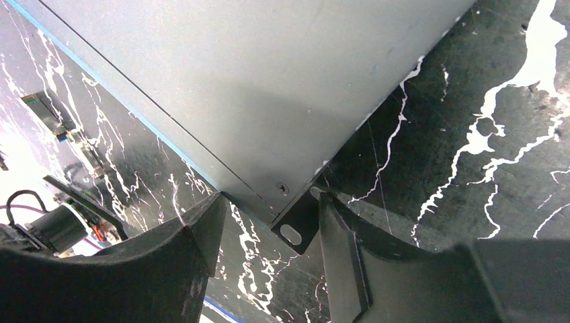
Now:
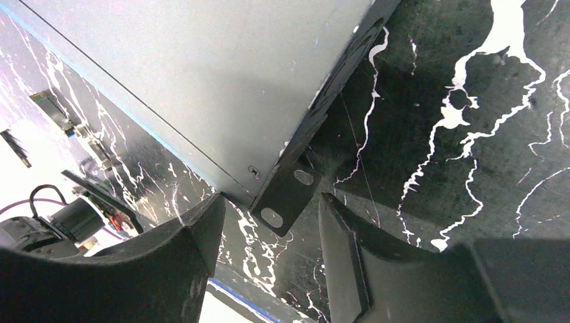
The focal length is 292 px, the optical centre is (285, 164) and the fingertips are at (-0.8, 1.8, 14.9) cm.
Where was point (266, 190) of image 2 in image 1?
[292, 208]
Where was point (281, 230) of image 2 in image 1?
[300, 248]
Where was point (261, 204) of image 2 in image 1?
[282, 221]
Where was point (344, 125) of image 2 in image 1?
[366, 145]
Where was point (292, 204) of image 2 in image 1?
[312, 223]
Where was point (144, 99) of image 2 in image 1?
[166, 108]
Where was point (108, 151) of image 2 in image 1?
[102, 158]
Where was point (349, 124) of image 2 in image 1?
[372, 145]
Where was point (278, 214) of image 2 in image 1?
[297, 232]
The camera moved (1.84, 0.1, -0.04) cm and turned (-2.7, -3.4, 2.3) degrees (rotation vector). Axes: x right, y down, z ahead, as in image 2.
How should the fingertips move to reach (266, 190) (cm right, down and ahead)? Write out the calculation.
In image 1: (292, 208)
Lens distortion: small
With the camera's turn undone = (292, 208) rotated by (2.7, 3.4, -2.3) degrees = (311, 193)
Parallax in x = 311 - 266 = 45 px
Pixels from centre = 311 - 285 = 26 px
Depth = (focal length · move right - pixels from centre · move ahead) / parallax = (292 · 1.84 - 26 · (-0.04)) / 45 = (537.28 - (-1.04)) / 45 = 538.32 / 45 = 12.0 cm
Right of the camera = (x - centre x) · depth / focal length = (266 - 285) · 12.0 / 292 = -0.8 cm
Down from the camera = (y - centre y) · depth / focal length = (190 - 164) · 12.0 / 292 = 1.1 cm
From the fingertips = (right, down, depth) - fingertips = (-0.8, 1.1, 12.0) - (-0.8, 1.8, 14.9) = (0.0, -0.7, -2.9) cm
Between the fingers? no
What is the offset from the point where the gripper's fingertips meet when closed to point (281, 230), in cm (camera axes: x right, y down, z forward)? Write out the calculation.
In image 1: (300, 248)
Lens distortion: small
With the camera's turn undone = (300, 248) rotated by (2.7, 3.4, -2.3) degrees = (320, 233)
Parallax in x = 320 - 281 = 39 px
Pixels from centre = 320 - 285 = 35 px
Depth = (focal length · move right - pixels from centre · move ahead) / parallax = (292 · 1.84 - 35 · (-0.04)) / 39 = (537.28 - (-1.4)) / 39 = 538.68 / 39 = 13.8 cm
Right of the camera = (x - centre x) · depth / focal length = (281 - 285) · 13.8 / 292 = -0.2 cm
Down from the camera = (y - centre y) · depth / focal length = (230 - 164) · 13.8 / 292 = 3.1 cm
From the fingertips = (right, down, depth) - fingertips = (-0.2, 3.1, 13.8) - (-0.8, 1.8, 14.9) = (0.6, 1.3, -1.1) cm
Between the fingers? yes
